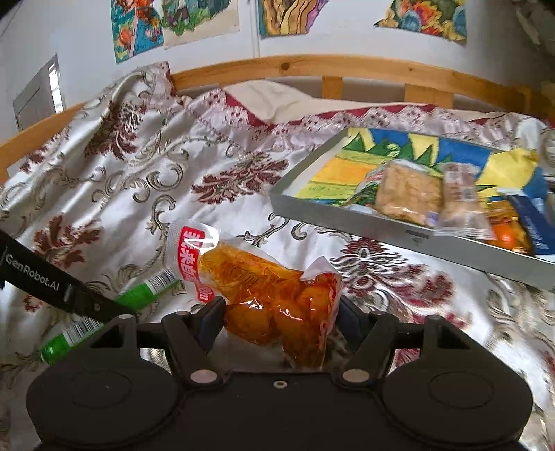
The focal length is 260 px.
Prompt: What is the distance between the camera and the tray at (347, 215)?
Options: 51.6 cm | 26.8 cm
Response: 26.8 cm

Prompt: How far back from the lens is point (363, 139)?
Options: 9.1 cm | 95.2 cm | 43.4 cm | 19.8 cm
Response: 43.4 cm

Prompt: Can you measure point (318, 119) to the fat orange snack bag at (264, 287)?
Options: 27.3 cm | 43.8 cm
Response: 43.8 cm

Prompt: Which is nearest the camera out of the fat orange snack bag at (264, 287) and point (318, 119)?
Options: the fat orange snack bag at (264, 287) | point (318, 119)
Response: the fat orange snack bag at (264, 287)

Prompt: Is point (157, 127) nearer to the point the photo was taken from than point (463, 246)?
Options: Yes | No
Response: No

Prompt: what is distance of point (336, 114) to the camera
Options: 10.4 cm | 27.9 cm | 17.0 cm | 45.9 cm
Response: 45.9 cm

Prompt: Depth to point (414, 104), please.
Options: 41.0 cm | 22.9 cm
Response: 41.0 cm

